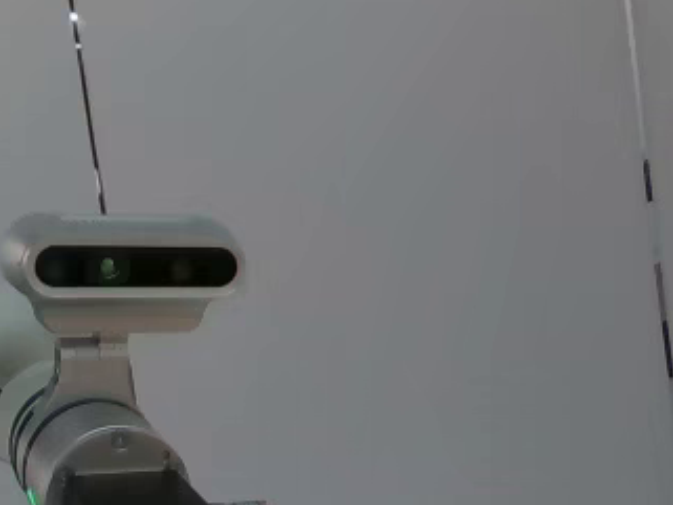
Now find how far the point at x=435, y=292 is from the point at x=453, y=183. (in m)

0.081 meters

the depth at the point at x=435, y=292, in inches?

37.1 inches

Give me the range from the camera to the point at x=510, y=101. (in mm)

957 millimeters

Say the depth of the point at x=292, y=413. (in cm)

91.6 centimeters

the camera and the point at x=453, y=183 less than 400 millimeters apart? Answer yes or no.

no

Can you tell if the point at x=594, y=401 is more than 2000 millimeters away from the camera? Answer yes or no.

no

